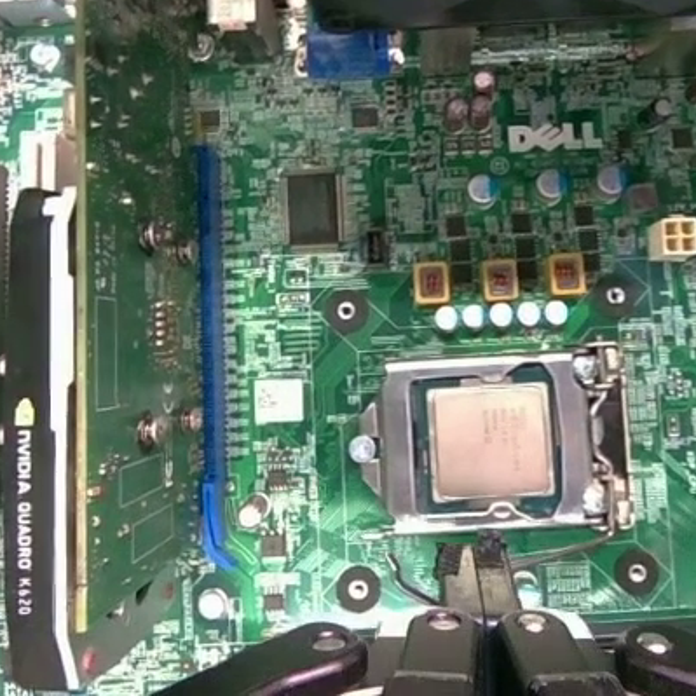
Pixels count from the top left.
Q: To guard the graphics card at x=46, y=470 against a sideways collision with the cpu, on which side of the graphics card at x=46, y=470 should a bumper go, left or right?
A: Right.
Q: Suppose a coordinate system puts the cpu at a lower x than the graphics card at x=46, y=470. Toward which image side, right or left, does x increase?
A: Left.
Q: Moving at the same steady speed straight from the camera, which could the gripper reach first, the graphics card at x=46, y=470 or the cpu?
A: The graphics card.
